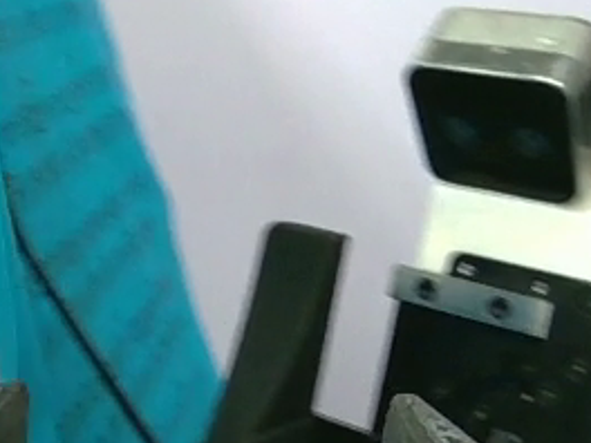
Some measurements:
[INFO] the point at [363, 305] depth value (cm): 64.6
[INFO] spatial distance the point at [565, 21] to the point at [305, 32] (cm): 42.5
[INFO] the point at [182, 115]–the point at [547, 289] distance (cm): 44.6
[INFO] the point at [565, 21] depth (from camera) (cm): 23.0
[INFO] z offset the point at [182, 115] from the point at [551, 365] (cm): 41.9
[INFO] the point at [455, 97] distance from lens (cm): 23.2
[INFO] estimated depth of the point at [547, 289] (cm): 23.9
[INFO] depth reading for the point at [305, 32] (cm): 64.4
